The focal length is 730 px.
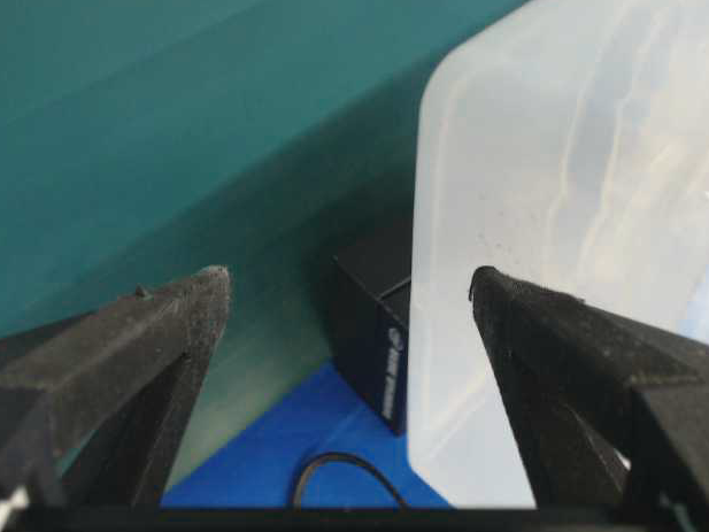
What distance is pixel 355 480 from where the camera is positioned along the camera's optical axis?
1.079 feet

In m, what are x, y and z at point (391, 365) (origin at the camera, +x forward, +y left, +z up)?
(0.300, -0.015, -0.041)

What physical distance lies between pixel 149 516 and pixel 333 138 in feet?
0.732

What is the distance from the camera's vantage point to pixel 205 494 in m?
0.322

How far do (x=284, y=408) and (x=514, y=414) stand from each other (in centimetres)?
22.4

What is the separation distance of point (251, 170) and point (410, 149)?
0.093 metres

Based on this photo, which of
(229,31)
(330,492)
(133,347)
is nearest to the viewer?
(133,347)

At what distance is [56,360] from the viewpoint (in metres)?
0.101

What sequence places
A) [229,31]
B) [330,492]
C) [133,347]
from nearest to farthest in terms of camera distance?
[133,347] < [229,31] < [330,492]

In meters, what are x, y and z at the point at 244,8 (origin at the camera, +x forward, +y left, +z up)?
(0.224, 0.034, 0.079)

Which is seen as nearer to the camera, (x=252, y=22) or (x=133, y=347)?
(x=133, y=347)

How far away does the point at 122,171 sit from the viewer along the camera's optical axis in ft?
0.749

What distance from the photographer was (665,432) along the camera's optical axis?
86 millimetres

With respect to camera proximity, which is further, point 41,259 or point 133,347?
point 41,259

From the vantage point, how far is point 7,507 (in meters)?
0.084

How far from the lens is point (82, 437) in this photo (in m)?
0.096

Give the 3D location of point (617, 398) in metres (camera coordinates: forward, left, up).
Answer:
(0.095, -0.034, -0.017)

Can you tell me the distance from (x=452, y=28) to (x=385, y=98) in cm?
4.1

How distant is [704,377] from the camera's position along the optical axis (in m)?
0.096

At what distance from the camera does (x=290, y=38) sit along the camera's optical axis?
0.802 ft

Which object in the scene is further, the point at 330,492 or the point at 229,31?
the point at 330,492

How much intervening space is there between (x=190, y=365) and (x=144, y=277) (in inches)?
5.10
